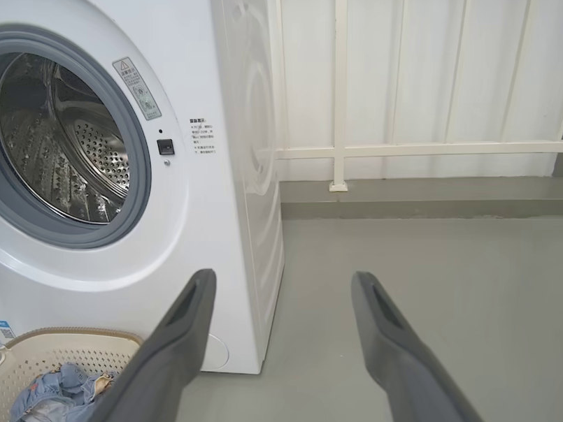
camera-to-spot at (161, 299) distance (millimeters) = 572
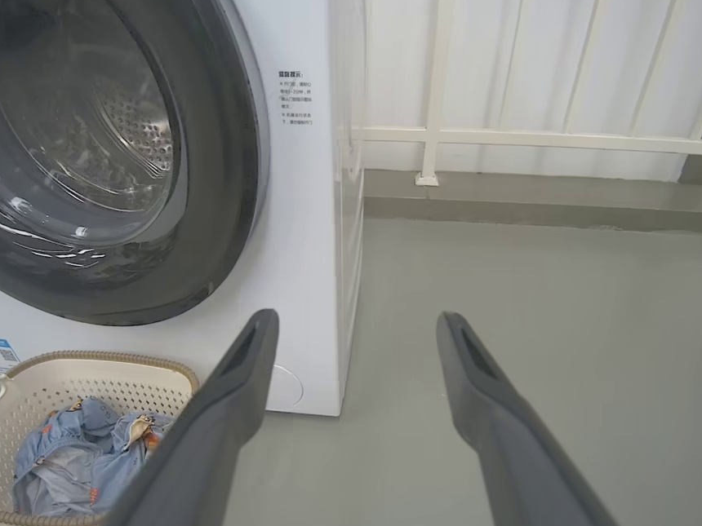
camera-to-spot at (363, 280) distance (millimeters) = 927
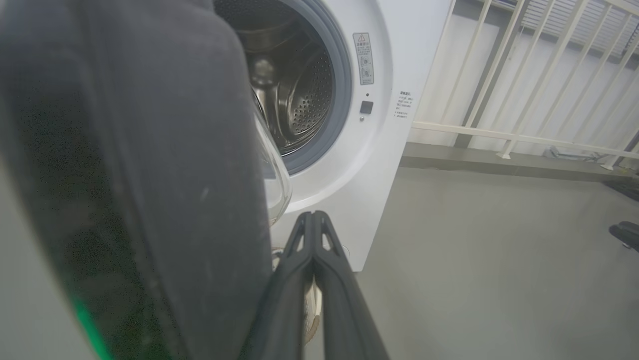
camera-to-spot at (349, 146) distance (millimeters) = 493
